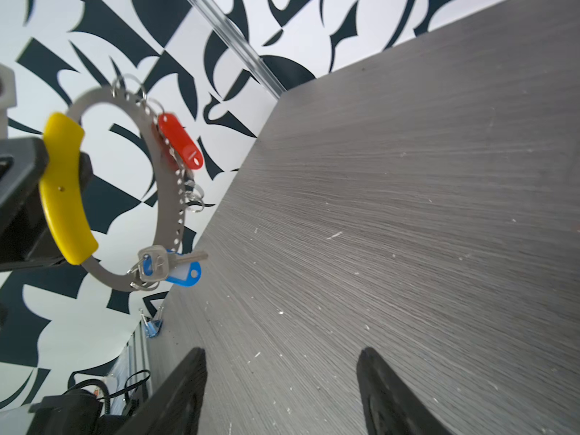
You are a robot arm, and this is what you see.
the spot at pixel x=54, y=148 camera range:
13.2cm.
line length the spot at pixel x=340, y=379 to the spot at pixel x=418, y=79:
36.9cm.
the spot at pixel x=201, y=351 depth (from camera):
8.7cm.
depth order the spot at pixel x=20, y=356 vs the spot at pixel x=318, y=149 - farther:
The spot at pixel x=20, y=356.
the spot at pixel x=418, y=79 z-depth:
34.8cm.
